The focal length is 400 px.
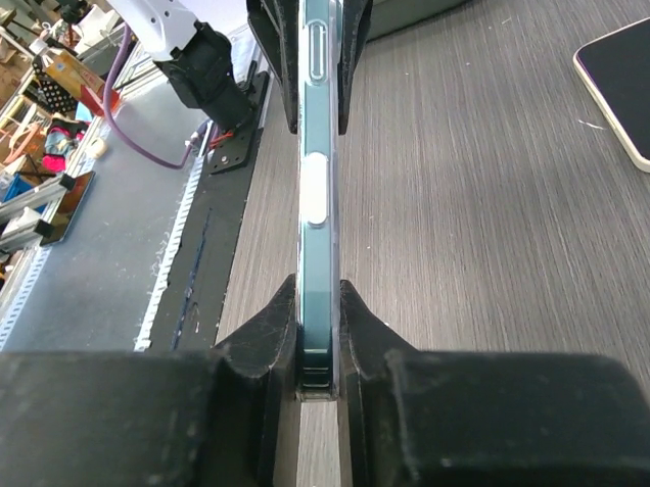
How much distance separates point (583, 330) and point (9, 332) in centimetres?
79.7

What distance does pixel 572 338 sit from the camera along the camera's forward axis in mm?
263

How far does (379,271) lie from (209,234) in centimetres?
25.3

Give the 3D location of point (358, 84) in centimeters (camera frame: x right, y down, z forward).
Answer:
(4.3, -20.8, 51.9)

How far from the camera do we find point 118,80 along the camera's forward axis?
1056 millimetres

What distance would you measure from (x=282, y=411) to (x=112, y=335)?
0.52 m

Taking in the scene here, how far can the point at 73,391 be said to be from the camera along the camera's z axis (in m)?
0.03

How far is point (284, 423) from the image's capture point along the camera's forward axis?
0.232 feet

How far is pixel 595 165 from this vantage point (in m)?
0.31

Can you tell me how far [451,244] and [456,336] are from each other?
0.08 meters

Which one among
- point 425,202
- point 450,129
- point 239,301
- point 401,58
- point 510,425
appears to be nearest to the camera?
point 510,425

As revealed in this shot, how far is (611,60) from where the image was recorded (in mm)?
338

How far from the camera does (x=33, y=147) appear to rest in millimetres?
2676

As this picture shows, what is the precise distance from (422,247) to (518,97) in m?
0.18

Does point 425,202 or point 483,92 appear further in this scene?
point 483,92

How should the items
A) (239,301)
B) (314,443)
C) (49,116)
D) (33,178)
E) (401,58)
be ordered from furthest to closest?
(49,116) → (33,178) → (401,58) → (239,301) → (314,443)

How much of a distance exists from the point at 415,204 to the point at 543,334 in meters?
0.16

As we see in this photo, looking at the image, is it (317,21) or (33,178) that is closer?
(317,21)

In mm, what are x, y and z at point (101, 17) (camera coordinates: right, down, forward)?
(-729, -737, 1293)

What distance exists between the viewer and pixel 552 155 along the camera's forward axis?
333mm

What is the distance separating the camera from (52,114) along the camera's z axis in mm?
2987

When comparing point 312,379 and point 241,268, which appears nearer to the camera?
point 312,379

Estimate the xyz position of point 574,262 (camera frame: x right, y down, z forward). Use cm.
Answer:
(17.9, 1.4, 28.4)
